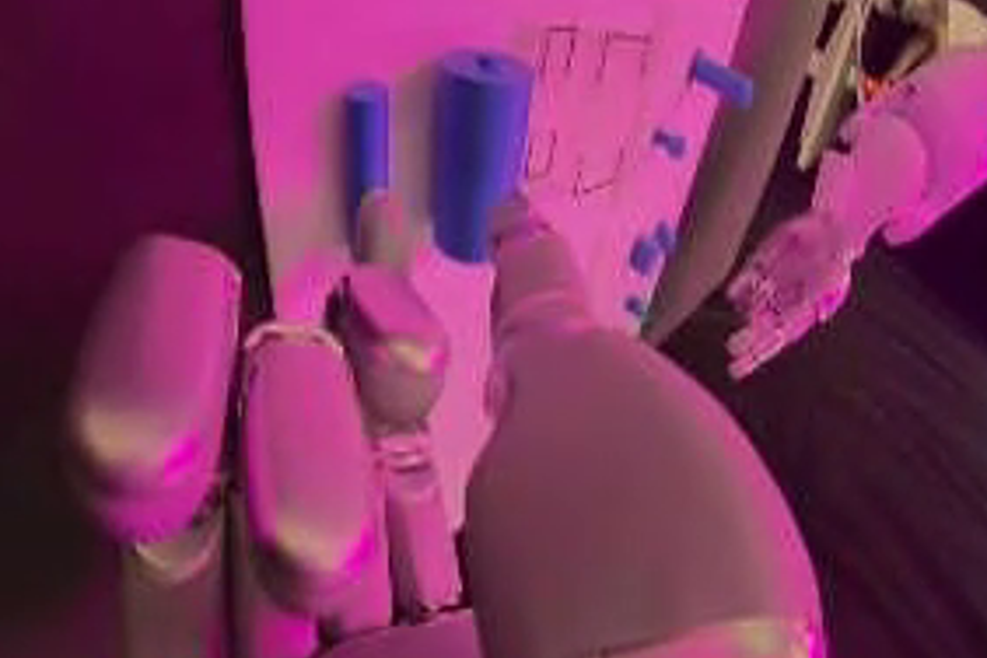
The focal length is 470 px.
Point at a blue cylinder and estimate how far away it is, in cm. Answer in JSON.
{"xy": [481, 99], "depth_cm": 14.3}
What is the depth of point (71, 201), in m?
0.096
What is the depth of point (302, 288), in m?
0.161
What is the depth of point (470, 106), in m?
0.146
